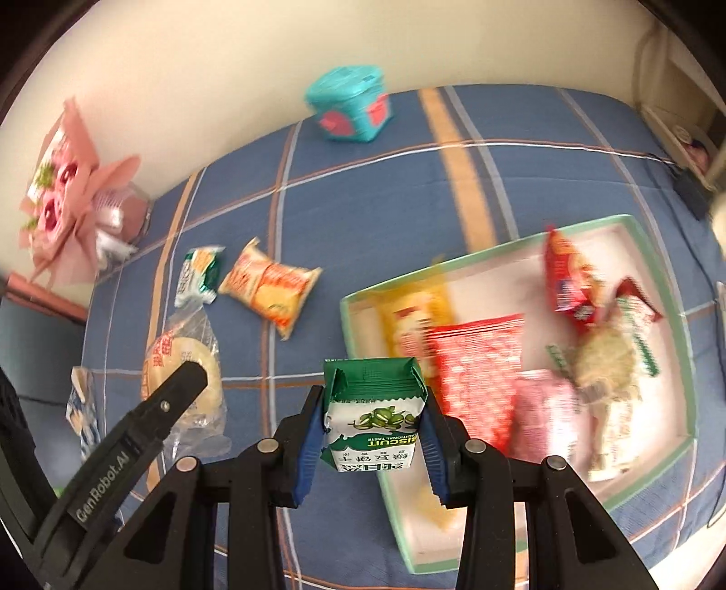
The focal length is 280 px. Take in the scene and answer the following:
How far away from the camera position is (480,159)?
247 millimetres

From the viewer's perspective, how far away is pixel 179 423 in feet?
0.380

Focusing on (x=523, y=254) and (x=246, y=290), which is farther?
(x=246, y=290)

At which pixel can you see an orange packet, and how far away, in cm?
[272, 288], 23.2 cm

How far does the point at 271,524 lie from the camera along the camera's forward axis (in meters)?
0.047

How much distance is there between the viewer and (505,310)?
0.204 metres

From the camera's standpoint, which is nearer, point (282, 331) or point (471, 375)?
point (471, 375)

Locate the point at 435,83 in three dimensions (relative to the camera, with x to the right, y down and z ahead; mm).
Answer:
(107, -372, 315)

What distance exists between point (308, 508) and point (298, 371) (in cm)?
12.4

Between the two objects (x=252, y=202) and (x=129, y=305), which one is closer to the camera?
(x=252, y=202)

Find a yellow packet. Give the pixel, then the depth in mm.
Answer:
(413, 318), 171 mm

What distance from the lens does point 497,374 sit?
0.151 meters

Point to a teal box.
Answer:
(350,107)

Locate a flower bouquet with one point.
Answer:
(68, 200)

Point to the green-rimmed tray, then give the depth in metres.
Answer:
[348, 318], 0.207 metres

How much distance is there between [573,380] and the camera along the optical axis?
0.514 feet

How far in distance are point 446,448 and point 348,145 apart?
1.145ft

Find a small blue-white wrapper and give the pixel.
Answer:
(84,413)

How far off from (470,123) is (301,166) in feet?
0.730

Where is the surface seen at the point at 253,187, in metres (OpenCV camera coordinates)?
(-0.154, -0.176, 0.323)

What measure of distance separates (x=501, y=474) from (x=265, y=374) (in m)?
0.225

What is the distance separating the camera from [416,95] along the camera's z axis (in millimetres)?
316

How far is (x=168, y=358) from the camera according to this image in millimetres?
122
